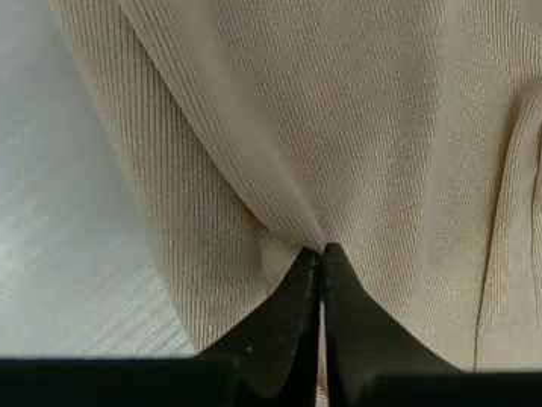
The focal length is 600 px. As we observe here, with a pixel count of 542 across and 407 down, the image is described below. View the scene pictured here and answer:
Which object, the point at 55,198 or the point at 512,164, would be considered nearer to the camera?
the point at 55,198

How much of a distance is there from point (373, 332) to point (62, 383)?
0.06 metres

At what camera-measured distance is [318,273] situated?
0.12 meters

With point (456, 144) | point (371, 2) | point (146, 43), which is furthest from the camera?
point (456, 144)

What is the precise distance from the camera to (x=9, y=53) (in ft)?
0.37

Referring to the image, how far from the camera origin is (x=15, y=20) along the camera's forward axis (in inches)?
4.31

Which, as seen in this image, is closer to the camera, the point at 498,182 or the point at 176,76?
the point at 176,76

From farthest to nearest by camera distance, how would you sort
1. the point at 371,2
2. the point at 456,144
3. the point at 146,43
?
1. the point at 456,144
2. the point at 371,2
3. the point at 146,43

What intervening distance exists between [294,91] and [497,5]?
6.6 centimetres

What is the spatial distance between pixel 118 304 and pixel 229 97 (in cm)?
5.6

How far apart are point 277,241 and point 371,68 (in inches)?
2.00

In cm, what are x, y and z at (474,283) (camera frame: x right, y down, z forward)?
(7.1, 2.8, 20.4)

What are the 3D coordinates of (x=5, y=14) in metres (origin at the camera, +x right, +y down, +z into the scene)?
(-0.047, -0.034, 0.108)

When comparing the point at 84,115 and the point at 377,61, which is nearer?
the point at 84,115

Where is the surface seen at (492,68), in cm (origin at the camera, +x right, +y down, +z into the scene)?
(6.4, -3.9, 16.6)

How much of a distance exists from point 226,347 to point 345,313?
2.1cm

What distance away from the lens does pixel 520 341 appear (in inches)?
8.92

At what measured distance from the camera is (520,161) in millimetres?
186

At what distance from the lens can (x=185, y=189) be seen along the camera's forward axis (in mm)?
139

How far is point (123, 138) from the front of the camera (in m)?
0.13

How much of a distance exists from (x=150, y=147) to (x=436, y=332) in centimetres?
12.1

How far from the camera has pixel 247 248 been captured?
155 millimetres

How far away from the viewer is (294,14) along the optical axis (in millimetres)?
135
